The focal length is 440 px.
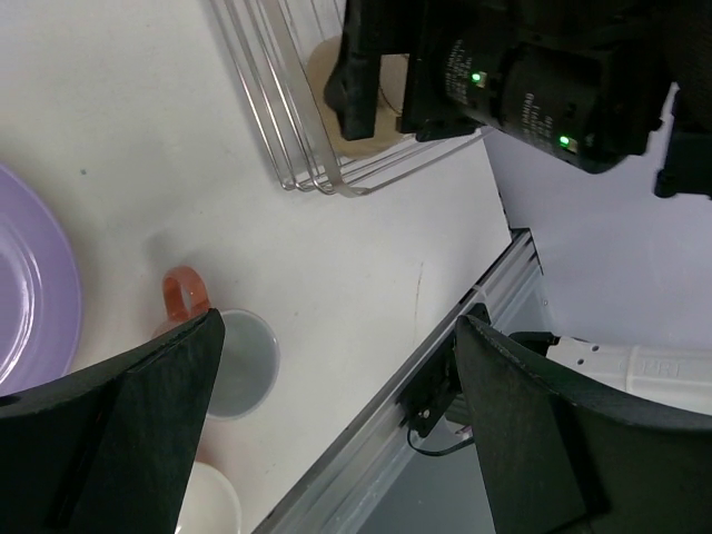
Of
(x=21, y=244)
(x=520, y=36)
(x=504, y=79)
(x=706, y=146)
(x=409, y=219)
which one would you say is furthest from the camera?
(x=409, y=219)

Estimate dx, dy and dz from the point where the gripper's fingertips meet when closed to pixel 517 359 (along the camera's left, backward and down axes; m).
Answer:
(-0.043, 0.050, 0.003)

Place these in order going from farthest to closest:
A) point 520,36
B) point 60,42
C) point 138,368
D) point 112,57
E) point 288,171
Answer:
point 288,171, point 112,57, point 60,42, point 520,36, point 138,368

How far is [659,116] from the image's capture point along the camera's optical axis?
0.177 m

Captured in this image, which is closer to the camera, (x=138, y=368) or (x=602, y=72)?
(x=138, y=368)

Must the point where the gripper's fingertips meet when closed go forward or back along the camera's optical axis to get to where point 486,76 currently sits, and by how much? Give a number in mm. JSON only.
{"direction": "forward", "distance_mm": 62}

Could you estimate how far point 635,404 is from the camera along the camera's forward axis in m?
0.073

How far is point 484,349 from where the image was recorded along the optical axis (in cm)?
11.5

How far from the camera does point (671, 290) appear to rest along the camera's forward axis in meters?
0.630

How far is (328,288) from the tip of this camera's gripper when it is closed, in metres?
0.287

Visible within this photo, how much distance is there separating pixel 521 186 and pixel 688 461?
70.2cm

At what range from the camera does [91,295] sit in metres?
0.294

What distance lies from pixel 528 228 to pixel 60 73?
0.660 m

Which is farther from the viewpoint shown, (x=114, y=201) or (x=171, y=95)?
(x=171, y=95)

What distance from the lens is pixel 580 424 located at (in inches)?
2.60

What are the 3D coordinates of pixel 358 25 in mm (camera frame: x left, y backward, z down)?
(-2, -227, -129)

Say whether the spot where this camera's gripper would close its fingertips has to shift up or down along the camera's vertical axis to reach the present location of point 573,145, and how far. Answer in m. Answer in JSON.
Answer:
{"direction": "up", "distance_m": 0.071}

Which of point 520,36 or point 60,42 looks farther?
point 60,42

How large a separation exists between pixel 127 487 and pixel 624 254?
72.0cm

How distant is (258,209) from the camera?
38.1 centimetres

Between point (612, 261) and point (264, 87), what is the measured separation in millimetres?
573

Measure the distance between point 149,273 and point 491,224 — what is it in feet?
1.596

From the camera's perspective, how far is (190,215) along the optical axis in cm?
34.0

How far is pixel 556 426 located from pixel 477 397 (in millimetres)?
49

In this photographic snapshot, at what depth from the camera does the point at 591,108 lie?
173 millimetres

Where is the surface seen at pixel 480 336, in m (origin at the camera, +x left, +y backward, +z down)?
(-0.035, -0.120, 0.018)

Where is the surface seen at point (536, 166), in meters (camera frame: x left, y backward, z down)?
(-0.277, -0.657, -0.157)
